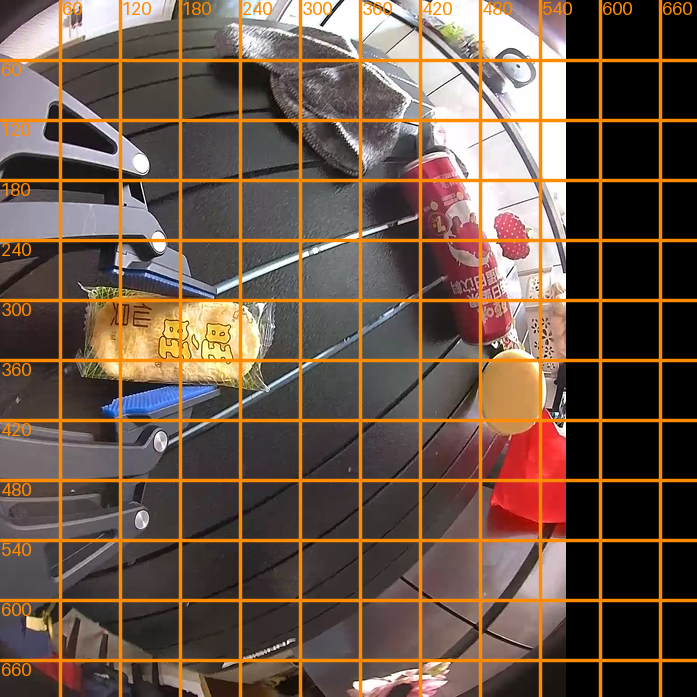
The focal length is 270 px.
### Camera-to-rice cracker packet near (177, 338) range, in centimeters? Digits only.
11

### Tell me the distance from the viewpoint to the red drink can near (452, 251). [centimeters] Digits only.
16

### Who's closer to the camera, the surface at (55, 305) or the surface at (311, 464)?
surface at (55, 305)

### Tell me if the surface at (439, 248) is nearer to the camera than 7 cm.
No

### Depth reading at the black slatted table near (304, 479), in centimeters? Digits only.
15

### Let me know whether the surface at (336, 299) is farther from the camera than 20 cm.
No

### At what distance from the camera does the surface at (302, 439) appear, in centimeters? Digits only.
15

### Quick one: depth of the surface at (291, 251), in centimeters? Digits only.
15

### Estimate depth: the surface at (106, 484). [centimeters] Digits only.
6

